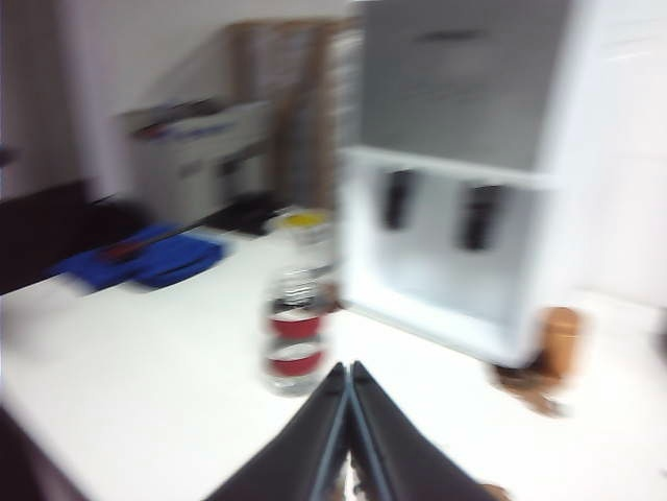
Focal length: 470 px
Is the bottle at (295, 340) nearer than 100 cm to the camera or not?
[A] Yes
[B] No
A
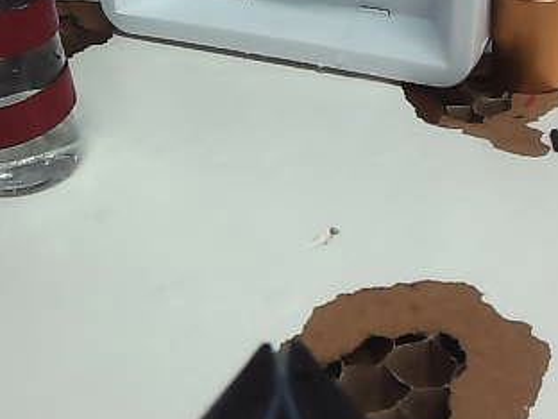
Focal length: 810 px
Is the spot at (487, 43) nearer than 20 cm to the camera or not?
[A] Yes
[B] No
B
